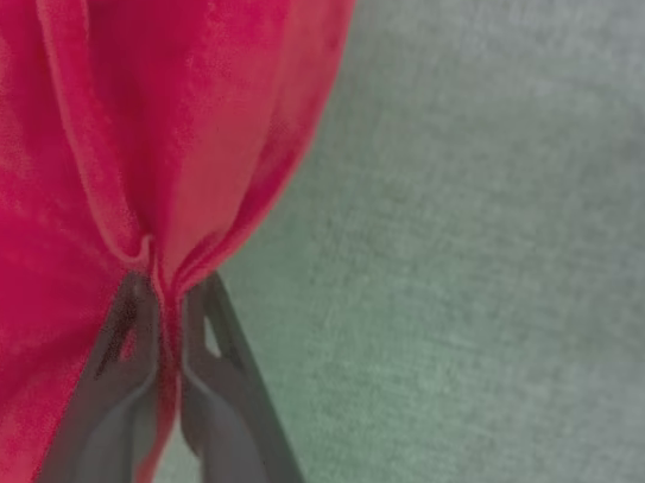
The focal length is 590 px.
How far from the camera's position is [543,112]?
0.13 meters

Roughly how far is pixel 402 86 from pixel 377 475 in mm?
85

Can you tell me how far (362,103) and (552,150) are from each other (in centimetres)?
3.8

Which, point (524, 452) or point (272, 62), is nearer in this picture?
point (272, 62)

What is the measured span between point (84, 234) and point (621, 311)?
0.360 ft

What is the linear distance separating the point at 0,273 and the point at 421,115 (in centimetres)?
9.2

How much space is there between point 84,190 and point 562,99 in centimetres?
9.5

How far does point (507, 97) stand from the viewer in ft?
0.41

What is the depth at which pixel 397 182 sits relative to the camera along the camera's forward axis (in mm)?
125

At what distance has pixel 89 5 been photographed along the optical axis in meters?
0.10

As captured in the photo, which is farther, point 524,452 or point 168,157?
point 524,452

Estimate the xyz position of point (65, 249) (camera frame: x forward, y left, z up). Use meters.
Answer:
(0.115, 0.052, -0.003)

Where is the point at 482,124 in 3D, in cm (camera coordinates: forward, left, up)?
(12.5, -3.0, 2.3)

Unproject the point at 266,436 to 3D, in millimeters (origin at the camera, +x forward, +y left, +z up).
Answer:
(73, 7, -23)

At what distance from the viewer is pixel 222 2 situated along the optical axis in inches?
4.20

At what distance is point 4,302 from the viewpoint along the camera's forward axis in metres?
0.11

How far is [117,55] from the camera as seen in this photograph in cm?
10.6

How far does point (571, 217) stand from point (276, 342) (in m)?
0.06

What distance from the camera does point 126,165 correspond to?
109 mm

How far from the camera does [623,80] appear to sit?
0.418 ft
